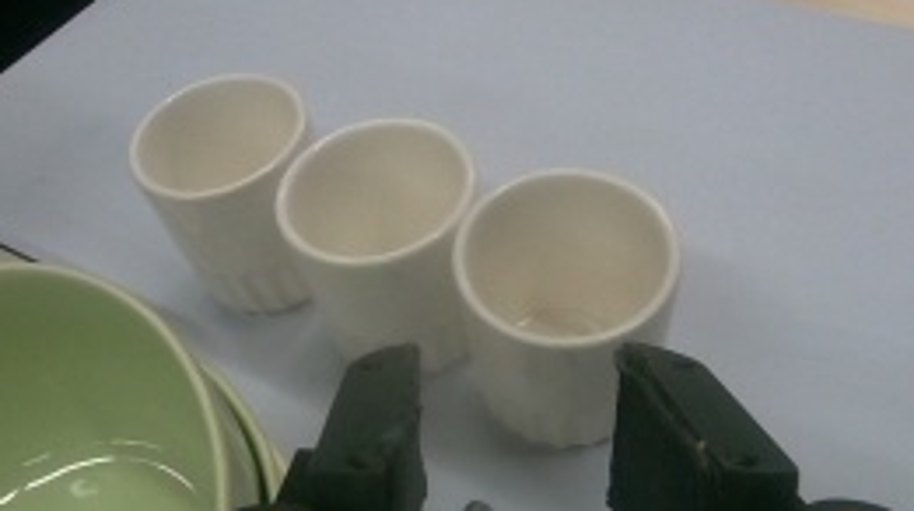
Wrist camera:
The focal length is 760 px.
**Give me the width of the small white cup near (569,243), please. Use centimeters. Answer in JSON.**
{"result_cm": 5.3}

